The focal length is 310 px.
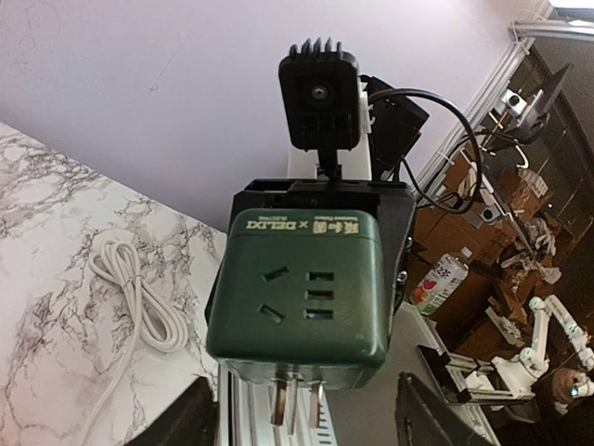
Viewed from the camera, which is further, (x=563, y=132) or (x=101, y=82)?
(x=563, y=132)

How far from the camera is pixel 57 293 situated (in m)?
0.271

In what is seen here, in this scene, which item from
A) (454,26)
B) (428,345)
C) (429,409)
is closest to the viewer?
(429,409)

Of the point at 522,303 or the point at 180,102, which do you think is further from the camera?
the point at 522,303

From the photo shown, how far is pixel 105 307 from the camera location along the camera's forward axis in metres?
0.303

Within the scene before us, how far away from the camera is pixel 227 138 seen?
55.1 cm

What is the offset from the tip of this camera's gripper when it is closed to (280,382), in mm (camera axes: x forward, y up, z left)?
(6, 0, 9)

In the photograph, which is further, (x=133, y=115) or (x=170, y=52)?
(x=133, y=115)

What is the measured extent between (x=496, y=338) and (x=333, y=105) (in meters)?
2.845

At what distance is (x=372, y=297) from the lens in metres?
0.091

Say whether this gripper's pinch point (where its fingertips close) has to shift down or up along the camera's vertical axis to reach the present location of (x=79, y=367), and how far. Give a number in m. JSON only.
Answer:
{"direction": "down", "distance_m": 0.079}

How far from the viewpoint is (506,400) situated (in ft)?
2.029

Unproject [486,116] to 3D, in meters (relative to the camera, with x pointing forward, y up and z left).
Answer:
(0.580, 0.248, -0.405)

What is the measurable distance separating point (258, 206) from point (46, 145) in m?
0.605

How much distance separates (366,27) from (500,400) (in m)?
0.901

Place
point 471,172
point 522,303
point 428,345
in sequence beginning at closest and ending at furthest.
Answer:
1. point 471,172
2. point 428,345
3. point 522,303

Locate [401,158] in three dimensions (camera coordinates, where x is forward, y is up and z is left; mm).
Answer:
(239, 57, -79)

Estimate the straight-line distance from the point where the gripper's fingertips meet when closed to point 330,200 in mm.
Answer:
99

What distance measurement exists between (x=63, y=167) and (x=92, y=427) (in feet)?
1.460

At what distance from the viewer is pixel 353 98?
5.36 inches

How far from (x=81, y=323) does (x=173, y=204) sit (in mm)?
352

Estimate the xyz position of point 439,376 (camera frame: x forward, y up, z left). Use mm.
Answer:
(571, -311, -289)

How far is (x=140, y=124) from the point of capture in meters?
0.506

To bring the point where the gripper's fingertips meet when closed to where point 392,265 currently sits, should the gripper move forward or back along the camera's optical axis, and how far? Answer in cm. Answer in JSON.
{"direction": "forward", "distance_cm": 3.3}

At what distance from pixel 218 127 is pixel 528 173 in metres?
2.932

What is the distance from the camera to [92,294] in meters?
0.304

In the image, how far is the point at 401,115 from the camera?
0.714 ft
